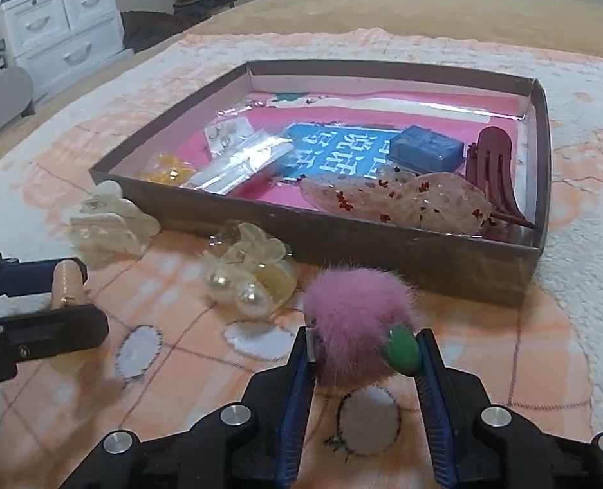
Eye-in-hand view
Say the depth of point <307, 349>.
1) 10.6 centimetres
2) 2.2 centimetres
3) 4.9 centimetres
4) 23.0 centimetres
Answer: 1) 10.6 centimetres
how far point <100, 21> from point <395, 110>
1) 786.3 centimetres
2) 271.8 centimetres
3) 462.3 centimetres
4) 159.8 centimetres
Answer: 4) 159.8 centimetres
Give the 3D distance separating point <528, 164> and point <487, 249>.
1) 24.4 centimetres
2) 13.8 centimetres
Answer: 2) 13.8 centimetres
Measure how far point <307, 349> and point <260, 11> are from each other.
1) 65.9 centimetres
2) 38.8 centimetres
3) 111.9 centimetres
Answer: 3) 111.9 centimetres
which of point <415, 105> and point <260, 11> does the camera see from farther away
1) point <415, 105>
2) point <260, 11>
Answer: 2) point <260, 11>
At what distance from the camera does point <528, 164> appear?
1) 48.6 centimetres
2) 12.0 centimetres
3) 24.2 centimetres
4) 97.8 centimetres
Answer: 3) 24.2 centimetres
